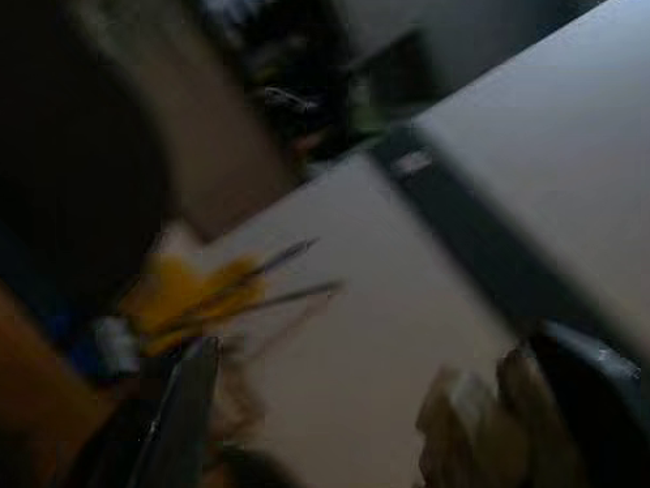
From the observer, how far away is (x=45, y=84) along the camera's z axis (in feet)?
1.483

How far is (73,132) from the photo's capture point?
48.0 cm

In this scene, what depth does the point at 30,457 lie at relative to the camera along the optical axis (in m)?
0.426

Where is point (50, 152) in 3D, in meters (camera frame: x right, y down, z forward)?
(-0.245, -0.082, 0.469)

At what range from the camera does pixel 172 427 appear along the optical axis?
0.283ft

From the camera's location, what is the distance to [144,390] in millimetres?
87

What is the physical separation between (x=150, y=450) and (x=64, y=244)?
1.570 ft

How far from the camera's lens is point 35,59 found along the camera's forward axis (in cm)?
44.2

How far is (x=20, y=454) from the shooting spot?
422 millimetres

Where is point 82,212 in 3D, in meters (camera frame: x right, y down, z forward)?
(-0.231, -0.031, 0.504)

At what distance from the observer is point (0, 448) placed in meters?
0.415

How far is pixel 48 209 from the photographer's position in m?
0.481

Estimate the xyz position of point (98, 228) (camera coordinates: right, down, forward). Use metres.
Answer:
(-0.223, -0.015, 0.519)

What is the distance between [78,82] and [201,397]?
0.449m
